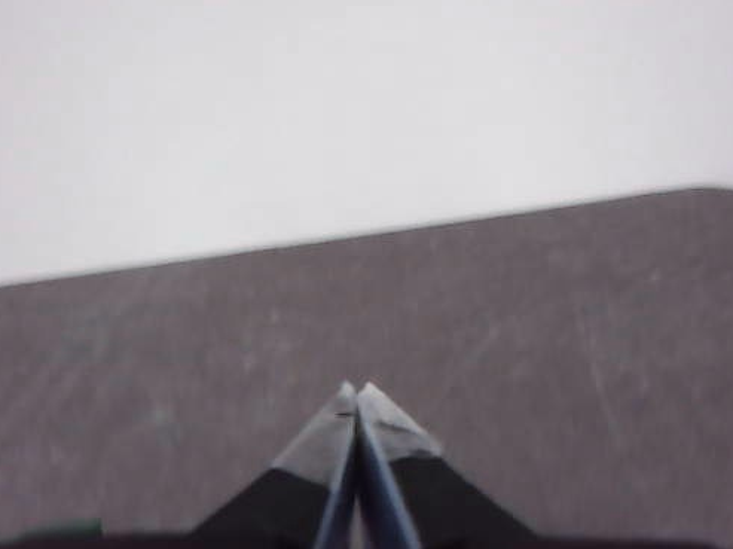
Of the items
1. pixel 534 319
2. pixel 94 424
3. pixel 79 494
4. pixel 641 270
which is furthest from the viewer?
pixel 641 270

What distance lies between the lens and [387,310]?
626 mm

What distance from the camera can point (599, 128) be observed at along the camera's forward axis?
78.4cm

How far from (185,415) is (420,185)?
41.5 cm

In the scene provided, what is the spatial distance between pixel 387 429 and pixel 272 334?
1.667ft

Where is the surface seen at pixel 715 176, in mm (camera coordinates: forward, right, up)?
(816, 420, 118)

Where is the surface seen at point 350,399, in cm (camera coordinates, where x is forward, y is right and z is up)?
(12.5, -0.3, -2.3)

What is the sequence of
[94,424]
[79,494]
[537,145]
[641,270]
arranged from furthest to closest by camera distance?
[537,145] → [641,270] → [94,424] → [79,494]

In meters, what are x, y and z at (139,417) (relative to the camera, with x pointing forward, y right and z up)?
(0.515, -0.175, -0.110)

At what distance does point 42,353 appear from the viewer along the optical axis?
63.0 cm

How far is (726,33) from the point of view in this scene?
0.74 meters

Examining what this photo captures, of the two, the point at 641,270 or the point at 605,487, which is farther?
the point at 641,270

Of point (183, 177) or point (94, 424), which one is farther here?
point (183, 177)

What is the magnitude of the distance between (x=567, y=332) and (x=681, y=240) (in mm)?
225

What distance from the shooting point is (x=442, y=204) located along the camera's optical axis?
81.5 centimetres

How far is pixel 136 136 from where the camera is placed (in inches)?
29.58

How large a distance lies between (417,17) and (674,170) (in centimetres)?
36.1

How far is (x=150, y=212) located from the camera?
0.79m

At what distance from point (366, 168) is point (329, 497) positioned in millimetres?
713

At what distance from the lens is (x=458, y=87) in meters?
0.75

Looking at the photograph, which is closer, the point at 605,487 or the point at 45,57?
the point at 605,487

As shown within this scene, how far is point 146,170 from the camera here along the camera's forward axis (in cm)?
76.9

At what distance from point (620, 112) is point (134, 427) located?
2.028 ft
